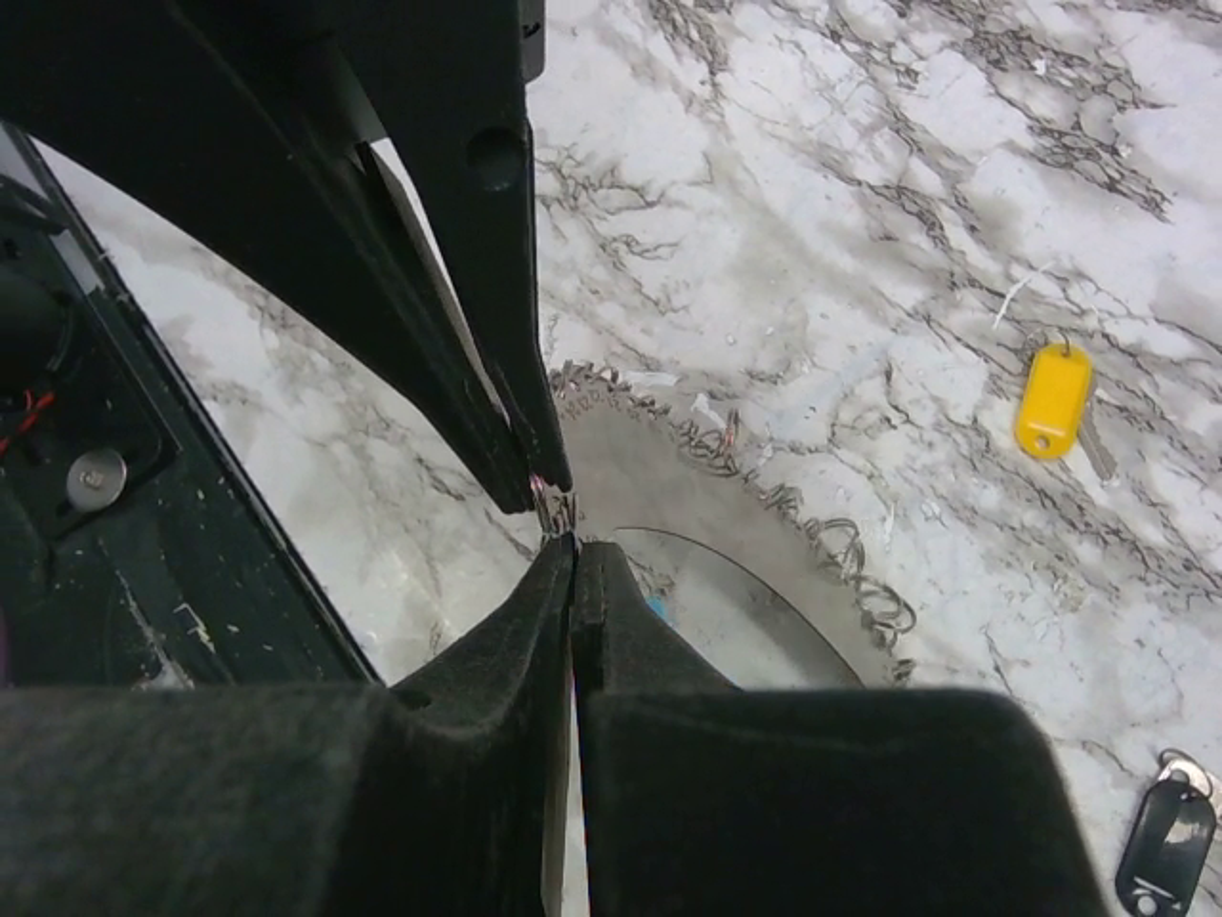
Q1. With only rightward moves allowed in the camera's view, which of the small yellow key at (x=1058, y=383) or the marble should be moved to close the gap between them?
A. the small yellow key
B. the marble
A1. B. the marble

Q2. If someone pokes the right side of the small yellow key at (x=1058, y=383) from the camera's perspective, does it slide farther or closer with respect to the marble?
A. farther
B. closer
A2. B. closer

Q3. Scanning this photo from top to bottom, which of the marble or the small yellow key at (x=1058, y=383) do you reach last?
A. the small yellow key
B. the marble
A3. A. the small yellow key

